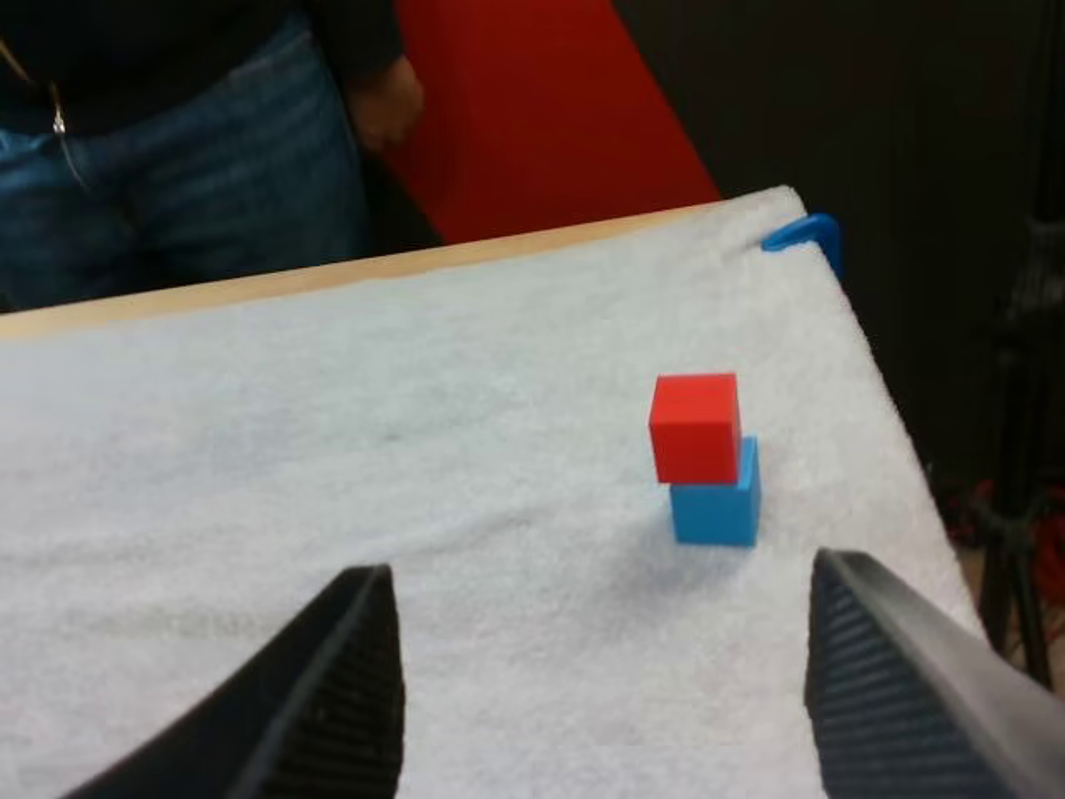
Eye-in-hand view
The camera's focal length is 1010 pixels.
[request] is a 20 mm opening between the fingers wide enough for the red cube near (693,406)?
[reply] no
[request] The spot occupied by the red cube near (693,406) is where the blue cube near (711,515) needs to end up; what move in the camera's left/right, up/down and forward/back directions gets it there? Give it in millimetres. Positive means right and up and forward.
[reply] -12, +53, -22
